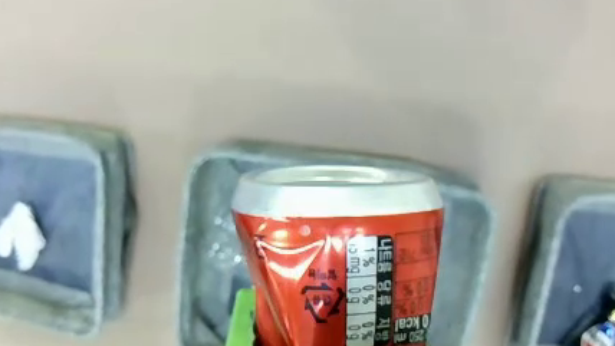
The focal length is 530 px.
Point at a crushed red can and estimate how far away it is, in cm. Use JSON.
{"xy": [339, 319], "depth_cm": 10.3}
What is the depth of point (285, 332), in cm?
10.7
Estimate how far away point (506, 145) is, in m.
0.51
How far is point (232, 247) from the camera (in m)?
0.56
